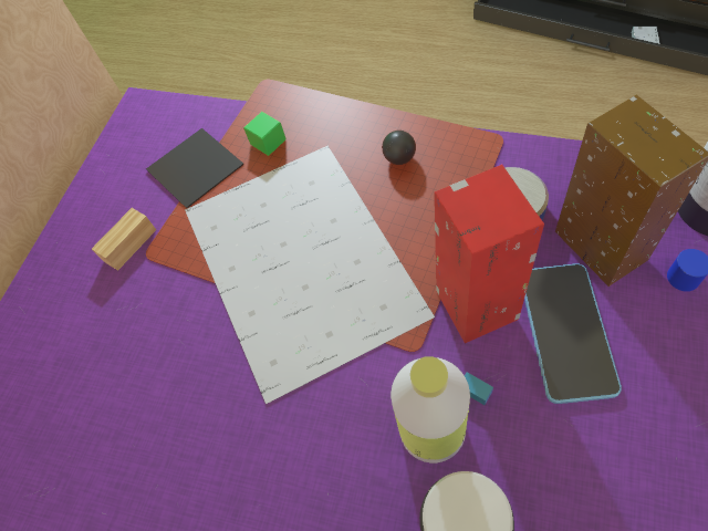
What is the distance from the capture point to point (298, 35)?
85.14 inches

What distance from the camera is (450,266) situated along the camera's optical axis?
57.2cm

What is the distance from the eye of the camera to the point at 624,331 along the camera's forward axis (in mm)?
638

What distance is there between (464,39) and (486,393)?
1724 millimetres

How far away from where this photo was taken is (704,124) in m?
1.740

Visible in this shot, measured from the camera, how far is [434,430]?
49.4cm

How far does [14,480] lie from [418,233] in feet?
1.712

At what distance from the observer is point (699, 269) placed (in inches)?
24.58

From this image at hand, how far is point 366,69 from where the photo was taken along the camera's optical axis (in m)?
2.035

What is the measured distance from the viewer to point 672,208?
571mm

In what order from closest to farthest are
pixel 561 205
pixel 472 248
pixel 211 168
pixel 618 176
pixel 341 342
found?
1. pixel 472 248
2. pixel 618 176
3. pixel 341 342
4. pixel 561 205
5. pixel 211 168

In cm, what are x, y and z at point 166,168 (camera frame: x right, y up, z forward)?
(-25.9, 13.4, 83.4)

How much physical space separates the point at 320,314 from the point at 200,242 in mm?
193

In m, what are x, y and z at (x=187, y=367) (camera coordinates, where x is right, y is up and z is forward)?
(-0.189, -0.117, 0.687)

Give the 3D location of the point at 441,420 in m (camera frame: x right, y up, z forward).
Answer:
(0.073, -0.129, 0.489)

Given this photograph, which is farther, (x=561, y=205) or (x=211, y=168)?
(x=211, y=168)

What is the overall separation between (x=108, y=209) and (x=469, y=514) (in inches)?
24.23

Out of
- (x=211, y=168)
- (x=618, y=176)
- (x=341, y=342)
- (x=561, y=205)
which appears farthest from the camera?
(x=211, y=168)

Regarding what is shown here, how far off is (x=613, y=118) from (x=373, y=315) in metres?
0.326

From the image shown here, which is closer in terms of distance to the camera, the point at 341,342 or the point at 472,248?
the point at 472,248

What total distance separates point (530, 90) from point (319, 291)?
1.460 meters

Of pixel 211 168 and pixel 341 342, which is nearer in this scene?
pixel 341 342

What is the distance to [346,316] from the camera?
2.260 feet
